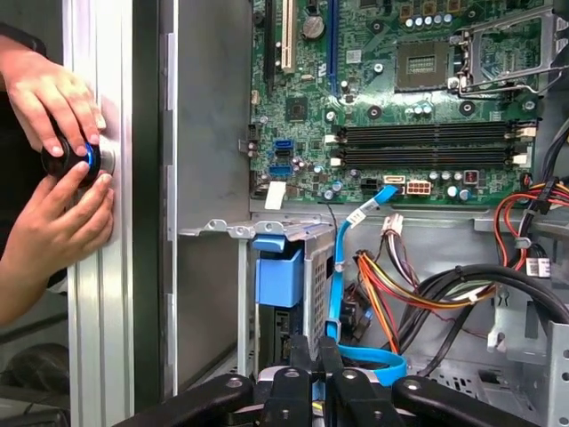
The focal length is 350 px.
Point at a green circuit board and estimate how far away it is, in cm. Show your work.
Location: (397, 62)
Edge pixels: (252, 98), (539, 104)
Apparent span = sqrt((539 - 252)**2 + (104 - 98)**2) = 287 px
Physical span ~ 24.5 cm
Depth = focal length * physical span / apparent span = 350 * 24.5 / 287 = 29.9 cm
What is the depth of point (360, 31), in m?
0.315
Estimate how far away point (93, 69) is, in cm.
43.7
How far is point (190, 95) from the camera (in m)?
0.263
